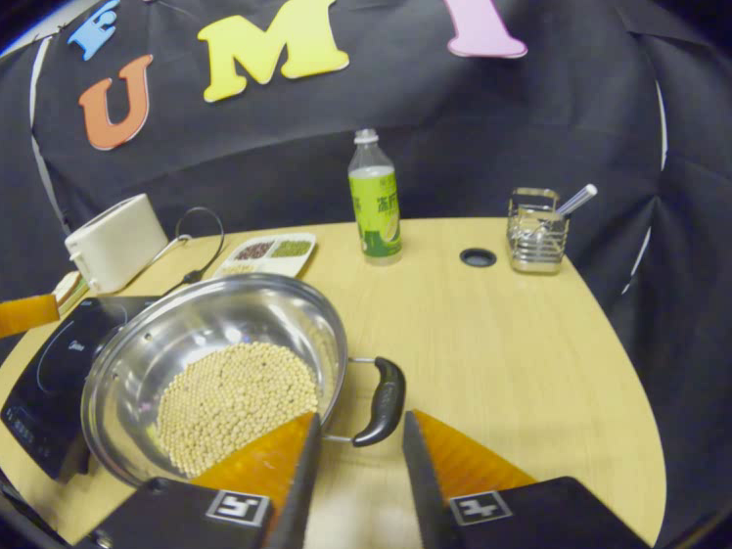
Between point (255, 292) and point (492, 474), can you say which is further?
point (255, 292)

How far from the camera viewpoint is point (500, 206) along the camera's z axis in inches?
26.87

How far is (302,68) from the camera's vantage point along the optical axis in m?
0.56

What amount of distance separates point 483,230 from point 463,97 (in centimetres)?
34.4

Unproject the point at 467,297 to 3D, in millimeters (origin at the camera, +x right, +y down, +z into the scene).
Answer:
(125, 32, 375)

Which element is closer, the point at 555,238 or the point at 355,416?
the point at 355,416

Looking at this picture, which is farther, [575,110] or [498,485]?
[575,110]

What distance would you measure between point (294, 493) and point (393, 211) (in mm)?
404

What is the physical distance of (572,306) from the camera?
32.6cm

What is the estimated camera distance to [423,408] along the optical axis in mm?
249

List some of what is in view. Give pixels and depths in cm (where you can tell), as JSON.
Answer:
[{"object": "cooktop", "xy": [54, 367]}, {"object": "pot", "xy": [191, 328], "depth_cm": 32.3}]

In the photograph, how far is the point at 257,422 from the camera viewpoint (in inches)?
9.16

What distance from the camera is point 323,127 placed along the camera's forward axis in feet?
2.09

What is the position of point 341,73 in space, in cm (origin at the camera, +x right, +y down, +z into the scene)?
(-5.1, -50.3, 56.0)

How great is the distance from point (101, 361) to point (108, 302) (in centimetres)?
20.4

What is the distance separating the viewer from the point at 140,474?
14.8cm

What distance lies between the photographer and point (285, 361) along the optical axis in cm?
29.2

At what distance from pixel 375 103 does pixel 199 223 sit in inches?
23.34
